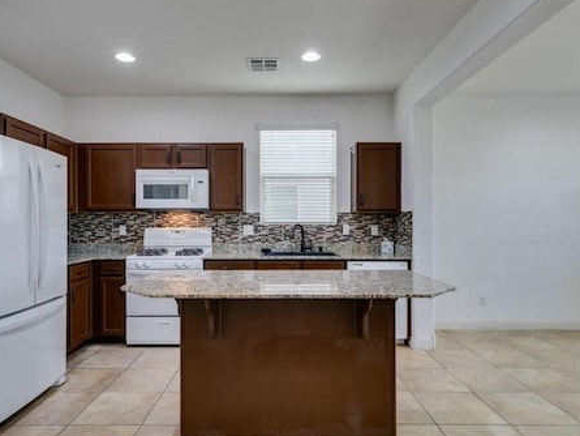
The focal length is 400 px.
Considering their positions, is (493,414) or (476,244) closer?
(493,414)

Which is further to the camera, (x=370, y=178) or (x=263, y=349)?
(x=370, y=178)

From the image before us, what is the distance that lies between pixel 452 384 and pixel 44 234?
10.8ft

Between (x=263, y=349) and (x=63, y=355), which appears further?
(x=63, y=355)

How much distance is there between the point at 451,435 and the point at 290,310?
1249mm

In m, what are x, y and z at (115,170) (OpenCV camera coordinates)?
(-1.96, -0.53, 4.39)

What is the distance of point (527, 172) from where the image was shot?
4.88 m

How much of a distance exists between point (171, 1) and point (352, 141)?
2.69 metres

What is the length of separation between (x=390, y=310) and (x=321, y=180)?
8.74ft

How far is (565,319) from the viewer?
4905 mm

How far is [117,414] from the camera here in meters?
2.66

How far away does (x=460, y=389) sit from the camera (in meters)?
3.17

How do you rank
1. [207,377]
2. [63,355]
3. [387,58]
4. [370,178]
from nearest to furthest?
[207,377]
[63,355]
[387,58]
[370,178]

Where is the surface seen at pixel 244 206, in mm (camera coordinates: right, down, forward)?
(-555, -131, 4782)

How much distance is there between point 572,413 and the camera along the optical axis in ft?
9.26

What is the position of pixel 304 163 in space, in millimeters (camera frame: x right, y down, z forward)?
(160, -646, 4837)

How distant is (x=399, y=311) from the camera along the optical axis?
4.17 metres

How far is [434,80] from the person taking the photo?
3565 mm

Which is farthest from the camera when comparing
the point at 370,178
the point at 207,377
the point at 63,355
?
the point at 370,178

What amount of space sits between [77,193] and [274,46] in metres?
2.70

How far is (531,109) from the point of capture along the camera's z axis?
4879mm

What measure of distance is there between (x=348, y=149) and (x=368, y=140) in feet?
0.82

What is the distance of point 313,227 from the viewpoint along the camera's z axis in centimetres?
483
